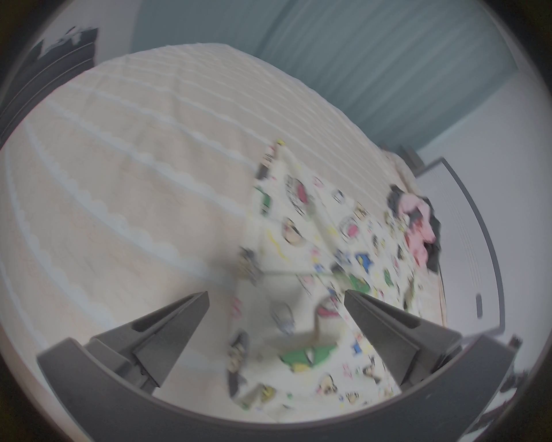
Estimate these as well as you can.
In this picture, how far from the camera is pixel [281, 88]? Approx. 457mm.
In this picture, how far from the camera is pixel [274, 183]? Approx. 212mm.
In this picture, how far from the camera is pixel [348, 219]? Approx. 263mm.
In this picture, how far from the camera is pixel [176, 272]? Approx. 111mm.
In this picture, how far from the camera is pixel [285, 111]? Approx. 355mm.
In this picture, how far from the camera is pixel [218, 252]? Approx. 137mm.
